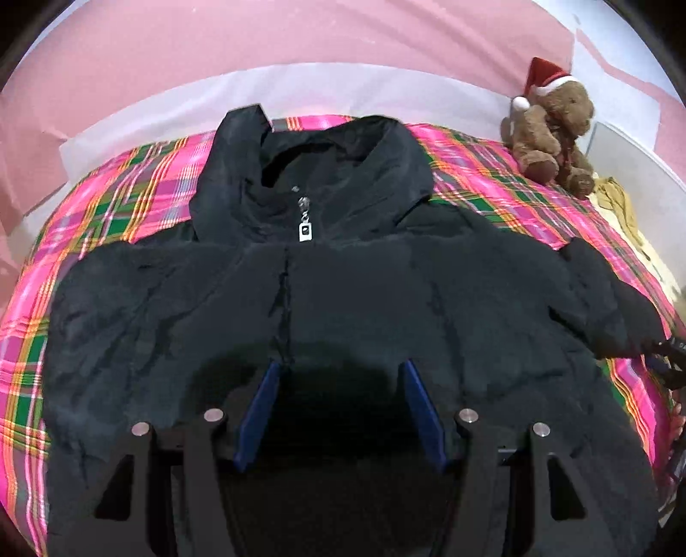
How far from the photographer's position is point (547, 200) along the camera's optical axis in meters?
0.45

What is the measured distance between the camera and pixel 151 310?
132 millimetres

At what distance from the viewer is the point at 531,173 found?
49.9 cm

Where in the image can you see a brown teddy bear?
[553, 128]

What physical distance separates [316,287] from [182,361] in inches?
3.42

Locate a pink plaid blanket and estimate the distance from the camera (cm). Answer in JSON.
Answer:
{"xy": [128, 188], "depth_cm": 32.5}

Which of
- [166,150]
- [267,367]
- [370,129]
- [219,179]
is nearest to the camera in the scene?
[267,367]

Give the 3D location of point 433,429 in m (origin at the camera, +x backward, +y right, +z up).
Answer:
(-0.071, 0.029, -0.042)

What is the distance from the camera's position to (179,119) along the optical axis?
457mm

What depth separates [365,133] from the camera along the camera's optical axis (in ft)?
1.01

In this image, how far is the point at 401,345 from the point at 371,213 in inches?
5.41

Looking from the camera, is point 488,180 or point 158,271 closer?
point 158,271

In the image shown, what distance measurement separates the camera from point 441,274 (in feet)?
0.57

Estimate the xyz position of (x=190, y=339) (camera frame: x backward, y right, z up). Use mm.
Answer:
(-124, -80, -24)

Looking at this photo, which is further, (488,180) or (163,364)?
(488,180)

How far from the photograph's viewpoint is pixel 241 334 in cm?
13.0

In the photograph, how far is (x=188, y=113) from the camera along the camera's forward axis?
1.495 feet

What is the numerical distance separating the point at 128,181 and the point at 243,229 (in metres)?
0.37

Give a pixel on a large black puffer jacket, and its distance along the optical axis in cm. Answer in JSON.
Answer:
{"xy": [343, 279], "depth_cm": 15.9}

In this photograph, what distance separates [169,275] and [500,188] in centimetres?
56.8
